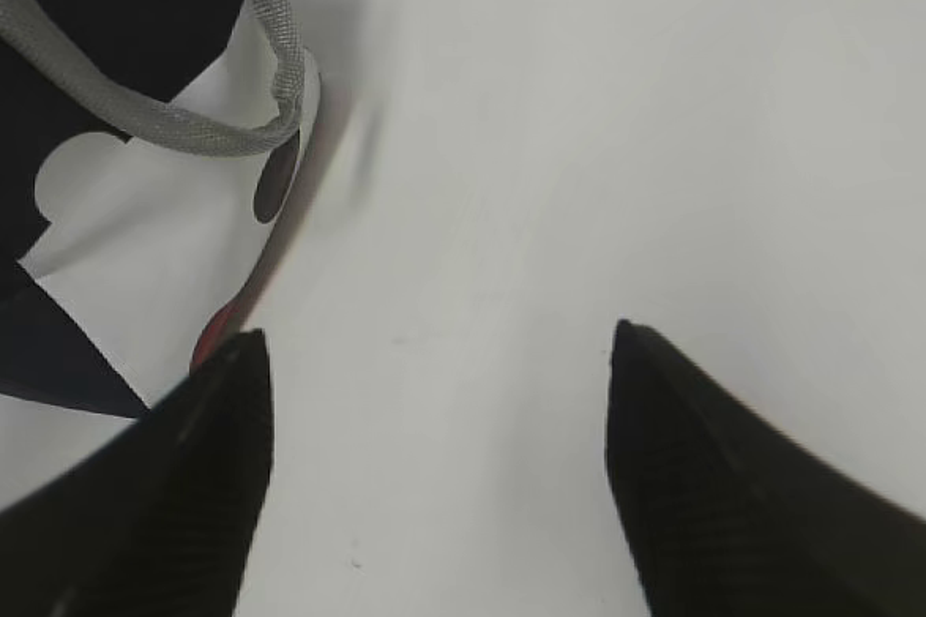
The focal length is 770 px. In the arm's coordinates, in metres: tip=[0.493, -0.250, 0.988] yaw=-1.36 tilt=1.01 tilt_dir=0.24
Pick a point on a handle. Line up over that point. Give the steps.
Handle: pixel (175, 131)
Going straight down, the gripper lands at: (460, 593)
Offset right in the image ≈ -0.106 m
Offset up in the image ≈ 0.154 m
Image right, in the arm's axes = (cos(yaw), sin(yaw)) = (cos(-1.36), sin(-1.36)) = (0.209, -0.978)
Image up, in the arm's axes = (-sin(yaw), cos(yaw)) = (0.978, 0.209)
Move = offset right · image right + offset up · image up = -0.106 · (0.209, -0.978) + 0.154 · (0.978, 0.209) = (0.128, 0.136) m
New position = tip + move = (0.493, -0.250) + (0.128, 0.136) = (0.621, -0.114) m
Length of the move = √(0.128² + 0.136²) = 0.187 m
Lined up before the move (within 0.02 m)? 0.187 ≥ 0.02, so no
